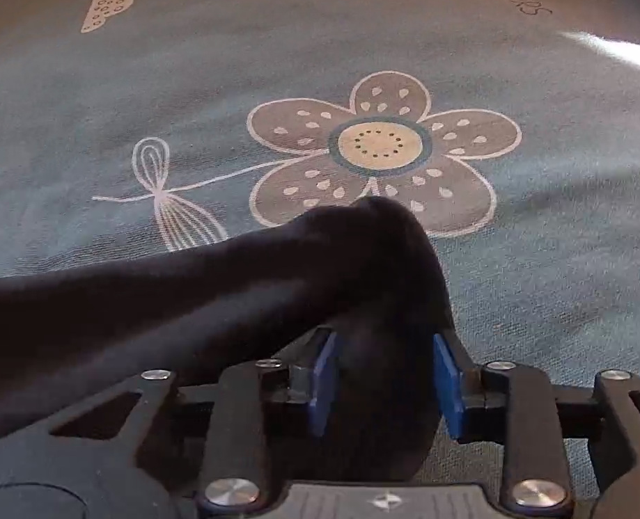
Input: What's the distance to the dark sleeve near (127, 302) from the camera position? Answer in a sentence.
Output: Measured from the camera, the dark sleeve near (127, 302) is 0.174 m away.
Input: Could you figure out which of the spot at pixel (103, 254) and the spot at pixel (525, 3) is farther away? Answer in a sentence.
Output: Given the spot at pixel (103, 254) and the spot at pixel (525, 3), the farther one from the lens is the spot at pixel (525, 3).
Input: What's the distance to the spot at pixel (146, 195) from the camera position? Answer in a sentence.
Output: The scene depth at the spot at pixel (146, 195) is 0.282 m.
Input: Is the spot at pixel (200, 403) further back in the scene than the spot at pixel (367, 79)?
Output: No
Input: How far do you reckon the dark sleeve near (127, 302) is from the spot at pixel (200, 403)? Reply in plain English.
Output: Straight-line distance, the dark sleeve near (127, 302) to the spot at pixel (200, 403): 0.093 m.
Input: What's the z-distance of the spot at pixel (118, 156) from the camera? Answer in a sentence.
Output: Along the camera's viewing axis, the spot at pixel (118, 156) is 0.305 m out.
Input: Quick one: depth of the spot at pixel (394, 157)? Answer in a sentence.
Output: The camera's distance to the spot at pixel (394, 157) comes out to 0.280 m.
